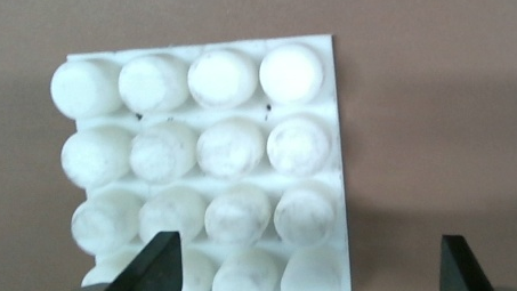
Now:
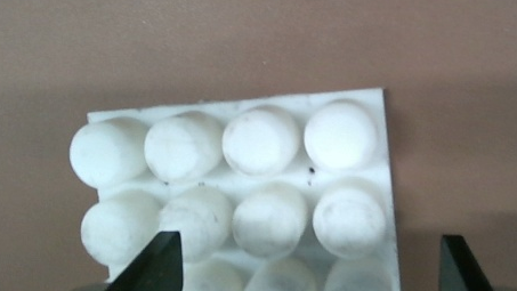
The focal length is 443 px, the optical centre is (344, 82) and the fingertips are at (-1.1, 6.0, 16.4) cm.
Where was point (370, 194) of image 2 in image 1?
[317, 124]
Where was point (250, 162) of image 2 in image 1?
[212, 93]
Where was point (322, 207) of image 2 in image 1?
[275, 134]
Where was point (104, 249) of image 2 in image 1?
[82, 173]
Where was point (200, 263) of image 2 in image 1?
[168, 184]
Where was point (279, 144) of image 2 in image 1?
[238, 79]
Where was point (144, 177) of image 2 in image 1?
[119, 113]
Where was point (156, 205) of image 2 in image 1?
[129, 136]
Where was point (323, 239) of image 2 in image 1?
[275, 161]
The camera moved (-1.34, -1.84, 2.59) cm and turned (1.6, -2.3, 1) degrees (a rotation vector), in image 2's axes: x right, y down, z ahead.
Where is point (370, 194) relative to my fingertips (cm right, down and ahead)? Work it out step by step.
In image 1: (317, 124)
Lens distortion: small
Without the rotation = (317, 124) rotated by (-1.6, 2.3, -1) degrees = (336, 137)
Disparity in y = 137 − 194 = -57 px
Pixels from centre = 137 − 82 = 55 px
Depth = (focal length × move down − pixels from centre × move ahead) / disparity = (443 × (-1.84) − 55 × 2.59) / (-57) = (-815.12 − 142.45) / (-57) = -957.57 / (-57) = 16.8 cm
Right of the camera = (x − centre x) × depth / focal length = (370 − 344) × 16.8 / 443 = 1.0 cm
Down from the camera = (y − centre y) × depth / focal length = (194 − 82) × 16.8 / 443 = 4.2 cm
Offset = (right, down, depth) − fingertips = (1.0, 4.2, 16.8) − (-1.1, 6.0, 16.4) = (2.1, -1.8, 0.4) cm
If I closed now, would that point be between the fingertips? maybe
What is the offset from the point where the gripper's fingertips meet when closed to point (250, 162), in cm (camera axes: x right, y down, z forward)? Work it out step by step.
In image 1: (212, 93)
Lens distortion: small
Without the rotation = (212, 93) rotated by (-1.6, 2.3, -1) degrees = (231, 107)
Disparity in y = 107 − 162 = -55 px
Pixels from centre = 107 − 82 = 25 px
Depth = (focal length × move down − pixels from centre × move ahead) / disparity = (443 × (-1.84) − 25 × 2.59) / (-55) = (-815.12 − 64.75) / (-55) = -879.87 / (-55) = 16.0 cm
Right of the camera = (x − centre x) × depth / focal length = (250 − 344) × 16.0 / 443 = -3.4 cm
Down from the camera = (y − centre y) × depth / focal length = (162 − 82) × 16.0 / 443 = 2.9 cm
Offset = (right, down, depth) − fingertips = (-3.4, 2.9, 16.0) − (-1.1, 6.0, 16.4) = (-2.3, -3.1, -0.4) cm
If I closed now, would that point be between the fingertips? no
